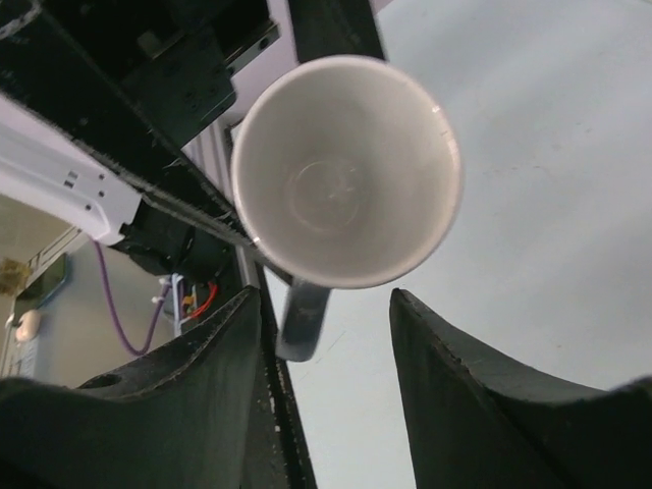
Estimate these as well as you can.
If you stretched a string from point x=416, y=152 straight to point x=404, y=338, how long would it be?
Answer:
6.3cm
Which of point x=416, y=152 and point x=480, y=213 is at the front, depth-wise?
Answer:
point x=416, y=152
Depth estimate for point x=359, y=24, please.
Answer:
14.6cm
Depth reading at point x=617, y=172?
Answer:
35.4cm
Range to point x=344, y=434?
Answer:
39.1cm
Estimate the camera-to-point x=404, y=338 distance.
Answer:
12.2cm
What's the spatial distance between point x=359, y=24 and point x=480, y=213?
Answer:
29.6cm
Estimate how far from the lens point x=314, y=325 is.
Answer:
15.1cm
